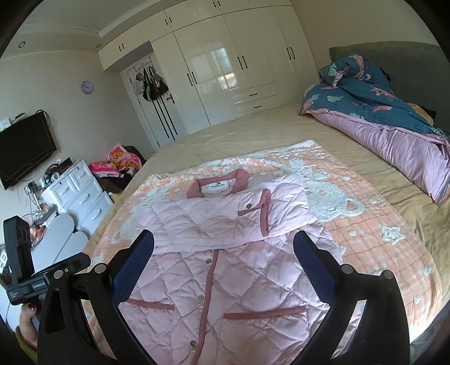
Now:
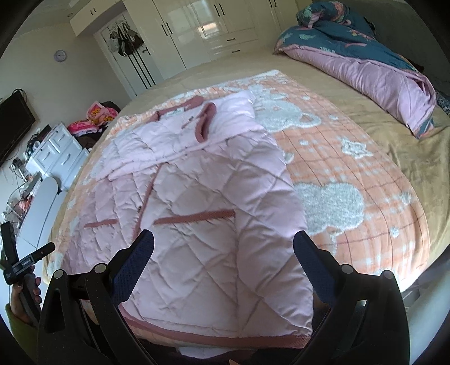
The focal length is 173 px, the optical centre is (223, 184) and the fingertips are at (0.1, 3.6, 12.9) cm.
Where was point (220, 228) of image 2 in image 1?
[297, 322]
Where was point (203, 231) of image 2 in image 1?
[281, 326]
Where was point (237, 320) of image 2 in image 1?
out of view
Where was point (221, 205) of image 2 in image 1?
[293, 302]
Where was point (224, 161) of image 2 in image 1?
[290, 259]
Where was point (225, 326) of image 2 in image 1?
out of view
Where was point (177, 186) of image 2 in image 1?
[244, 280]
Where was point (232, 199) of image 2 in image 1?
[304, 297]
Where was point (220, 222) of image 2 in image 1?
[296, 317]
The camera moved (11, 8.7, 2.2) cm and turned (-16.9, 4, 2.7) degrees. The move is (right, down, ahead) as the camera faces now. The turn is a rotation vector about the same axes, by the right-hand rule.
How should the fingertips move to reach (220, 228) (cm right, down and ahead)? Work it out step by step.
In image 1: (297, 322)
Lens distortion: too large to triangulate
Depth by eye ≈ 22.4 cm
Right of the camera = (x − centre x) × depth / focal length = (220 − 223) × 22.4 / 173 = -0.4 cm
Down from the camera = (y − centre y) × depth / focal length = (228 − 184) × 22.4 / 173 = 5.7 cm
Offset = (right, down, depth) − fingertips = (-0.4, 5.7, 22.4) − (0.1, 3.6, 12.9) = (-0.5, 2.1, 9.5) cm
If I closed now, would that point be between the fingertips? no
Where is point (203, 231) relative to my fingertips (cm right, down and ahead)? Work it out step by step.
In image 1: (281, 326)
Lens distortion: too large to triangulate
Depth by eye ≈ 22.9 cm
Right of the camera ≈ -2.8 cm
Down from the camera ≈ 6.5 cm
Offset = (right, down, depth) − fingertips = (-2.8, 6.5, 22.9) − (0.1, 3.6, 12.9) = (-2.9, 2.9, 10.0) cm
If I closed now, would that point be between the fingertips? no
